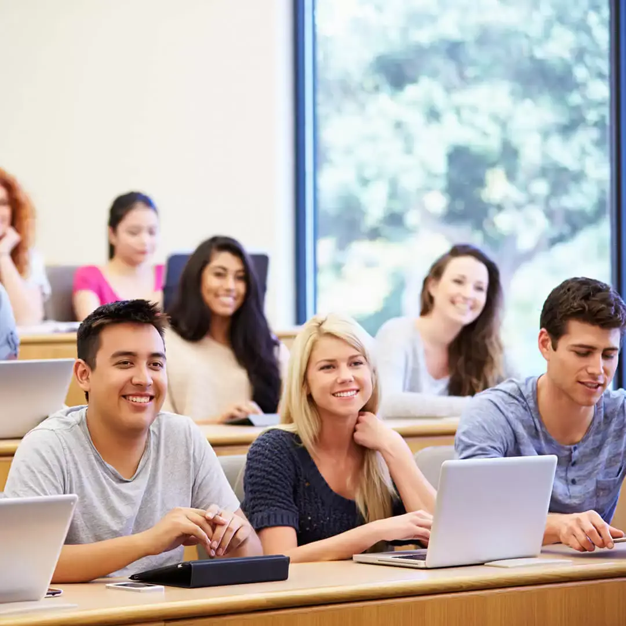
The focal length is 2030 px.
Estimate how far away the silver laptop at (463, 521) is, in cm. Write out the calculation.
Edges: (353, 556), (540, 547)
True size parallel to the image plane ≈ 32.8 cm
Size in pixels = √((540 - 353)² + (556 - 547)²) = 187 px
Distance from the camera = focal length × true size / size in pixels = 2030 × 32.8 / 187 = 356.1 cm
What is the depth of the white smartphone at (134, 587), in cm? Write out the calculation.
Edges: (106, 584), (164, 590)
True size parallel to the image plane ≈ 9.0 cm
Size in pixels = √((164 - 106)² + (590 - 584)²) = 58 px
Distance from the camera = focal length × true size / size in pixels = 2030 × 9.0 / 58 = 315.0 cm
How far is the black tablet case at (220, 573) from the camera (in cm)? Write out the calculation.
Edges: (131, 579), (289, 566)
True size parallel to the image plane ≈ 24.7 cm
Size in pixels = √((289 - 131)² + (579 - 566)²) = 159 px
Distance from the camera = focal length × true size / size in pixels = 2030 × 24.7 / 159 = 315.4 cm
